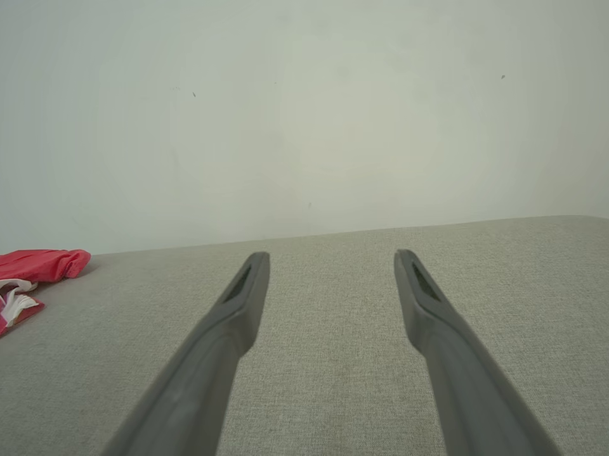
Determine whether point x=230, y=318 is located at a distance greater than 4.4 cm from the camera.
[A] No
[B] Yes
[B]
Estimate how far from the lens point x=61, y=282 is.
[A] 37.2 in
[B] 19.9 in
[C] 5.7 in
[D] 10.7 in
[B]
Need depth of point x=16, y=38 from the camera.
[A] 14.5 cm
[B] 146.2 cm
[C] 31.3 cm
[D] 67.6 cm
[D]
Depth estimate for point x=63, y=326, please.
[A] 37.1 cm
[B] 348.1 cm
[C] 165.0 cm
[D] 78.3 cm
[A]
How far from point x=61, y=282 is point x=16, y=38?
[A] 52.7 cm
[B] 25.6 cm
[A]
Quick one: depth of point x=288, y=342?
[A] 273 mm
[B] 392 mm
[A]
